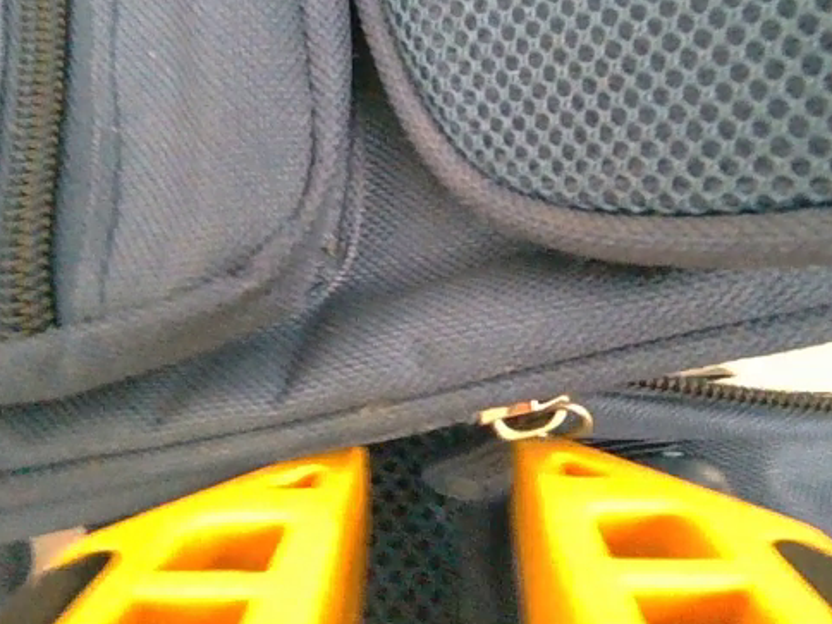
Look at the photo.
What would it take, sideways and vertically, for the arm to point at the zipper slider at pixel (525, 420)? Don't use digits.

one centimetre right, then one centimetre up

